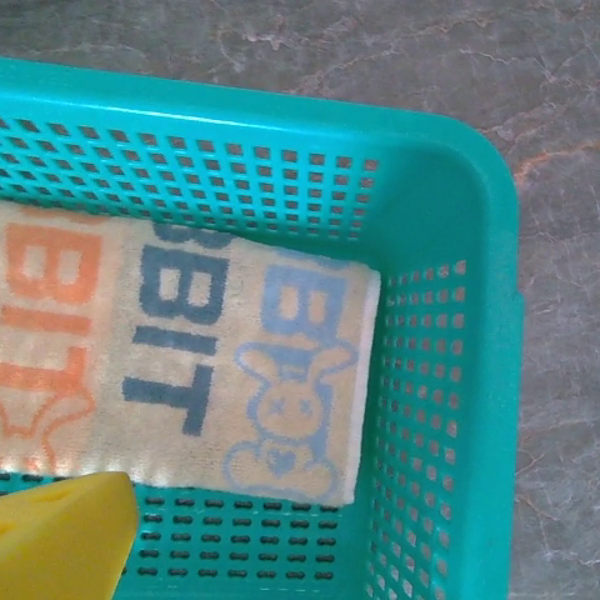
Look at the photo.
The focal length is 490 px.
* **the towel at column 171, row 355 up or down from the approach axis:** down
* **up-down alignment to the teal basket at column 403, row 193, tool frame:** up 2.3 centimetres
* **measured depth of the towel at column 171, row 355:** 24.0 centimetres
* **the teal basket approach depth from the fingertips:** 13.7 centimetres
